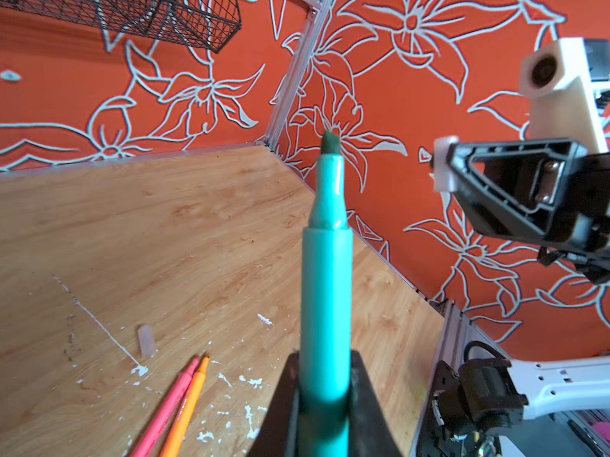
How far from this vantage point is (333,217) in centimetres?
7.0

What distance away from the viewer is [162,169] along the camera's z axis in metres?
0.573

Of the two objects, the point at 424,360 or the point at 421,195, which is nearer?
the point at 424,360

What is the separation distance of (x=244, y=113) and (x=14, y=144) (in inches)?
18.24

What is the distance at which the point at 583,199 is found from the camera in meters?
0.153

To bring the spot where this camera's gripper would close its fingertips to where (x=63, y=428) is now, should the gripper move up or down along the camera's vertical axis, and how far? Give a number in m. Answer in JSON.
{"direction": "down", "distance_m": 0.142}

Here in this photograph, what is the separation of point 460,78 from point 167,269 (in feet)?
2.256

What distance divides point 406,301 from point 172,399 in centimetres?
51.7

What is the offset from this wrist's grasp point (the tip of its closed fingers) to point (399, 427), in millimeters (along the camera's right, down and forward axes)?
(150, 254, 322)

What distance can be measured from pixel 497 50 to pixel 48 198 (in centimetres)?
85.2

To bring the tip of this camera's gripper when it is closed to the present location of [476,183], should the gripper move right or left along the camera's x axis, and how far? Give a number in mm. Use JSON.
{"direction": "right", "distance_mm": 112}

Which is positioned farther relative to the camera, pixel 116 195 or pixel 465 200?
pixel 116 195

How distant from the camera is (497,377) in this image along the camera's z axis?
379 mm

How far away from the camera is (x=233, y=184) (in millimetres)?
640

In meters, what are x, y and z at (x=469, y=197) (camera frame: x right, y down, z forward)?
(0.124, -0.022, 0.186)

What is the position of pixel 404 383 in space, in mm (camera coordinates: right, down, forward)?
(186, 269, 476)

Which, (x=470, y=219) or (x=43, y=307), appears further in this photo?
(x=43, y=307)

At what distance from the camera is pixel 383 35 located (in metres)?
0.602

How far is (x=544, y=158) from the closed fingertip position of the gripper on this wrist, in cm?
19.6

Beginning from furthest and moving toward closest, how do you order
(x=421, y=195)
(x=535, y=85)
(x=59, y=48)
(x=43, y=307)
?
(x=421, y=195) → (x=59, y=48) → (x=43, y=307) → (x=535, y=85)

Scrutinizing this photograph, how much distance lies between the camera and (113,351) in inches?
13.26

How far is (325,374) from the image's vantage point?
2.77 inches

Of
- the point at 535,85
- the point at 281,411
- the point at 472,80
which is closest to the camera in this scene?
the point at 281,411

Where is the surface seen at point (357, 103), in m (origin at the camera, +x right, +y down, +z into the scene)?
(0.147, -0.325, 0.691)

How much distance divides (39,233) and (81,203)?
0.241ft

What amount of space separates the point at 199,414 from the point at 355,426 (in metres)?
0.349

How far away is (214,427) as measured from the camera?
328mm
